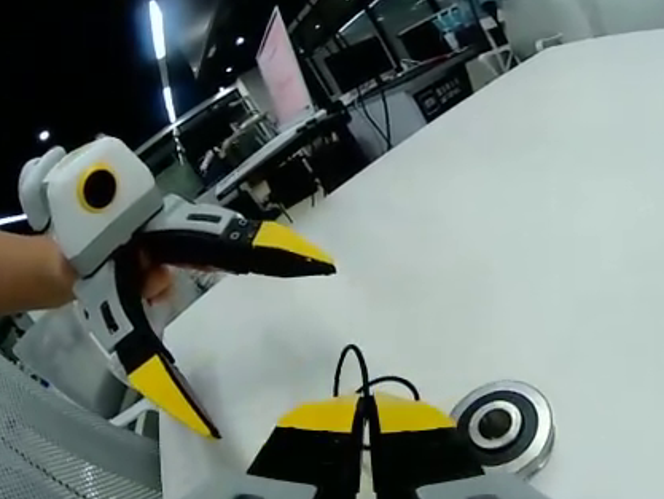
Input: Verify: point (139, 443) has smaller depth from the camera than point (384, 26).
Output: Yes
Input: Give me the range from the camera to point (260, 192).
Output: 378.3 centimeters
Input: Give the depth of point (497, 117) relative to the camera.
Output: 42.3 centimeters
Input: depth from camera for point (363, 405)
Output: 9.8 centimeters
